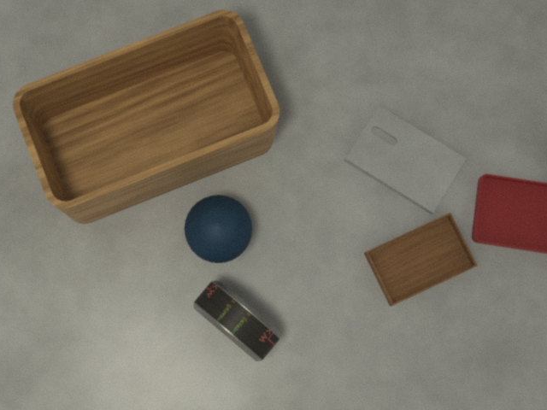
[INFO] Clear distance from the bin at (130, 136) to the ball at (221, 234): 2.6 centimetres
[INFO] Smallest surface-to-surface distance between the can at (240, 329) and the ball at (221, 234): 1.8 centimetres
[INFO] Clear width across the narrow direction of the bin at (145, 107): 11.1 centimetres
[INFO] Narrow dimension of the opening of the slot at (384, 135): 0.9 centimetres
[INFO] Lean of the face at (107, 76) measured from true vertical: 0°
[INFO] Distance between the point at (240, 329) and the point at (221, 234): 9.2 centimetres
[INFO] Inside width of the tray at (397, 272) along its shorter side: 5.5 centimetres
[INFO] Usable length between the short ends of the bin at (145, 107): 21.5 centimetres
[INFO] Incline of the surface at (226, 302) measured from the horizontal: 24°
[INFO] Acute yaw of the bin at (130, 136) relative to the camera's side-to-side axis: 22°
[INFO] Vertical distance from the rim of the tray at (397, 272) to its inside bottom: 1.1 centimetres
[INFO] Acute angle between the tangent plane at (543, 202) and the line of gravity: 90°
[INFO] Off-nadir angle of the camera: 9°
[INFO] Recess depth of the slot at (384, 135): 0.4 centimetres
